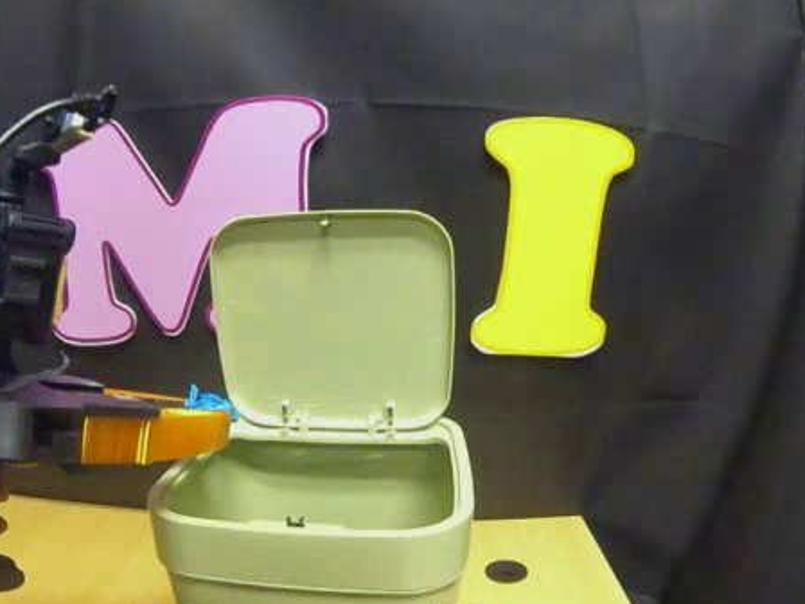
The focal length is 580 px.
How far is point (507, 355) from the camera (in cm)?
60.6
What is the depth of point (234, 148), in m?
0.533
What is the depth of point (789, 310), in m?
0.533
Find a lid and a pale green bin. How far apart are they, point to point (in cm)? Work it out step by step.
Lid: pixel (329, 277), depth ≈ 41.8 cm
Pale green bin: pixel (353, 583), depth ≈ 27.1 cm
Difference in the image plane ≈ 20.0 cm
Depth difference = 41.8 − 27.1 = 14.7 cm
Straight-line distance = √(difference in the image plane² + depth difference²) = √(20.0² + 14.7²) = 24.8 cm
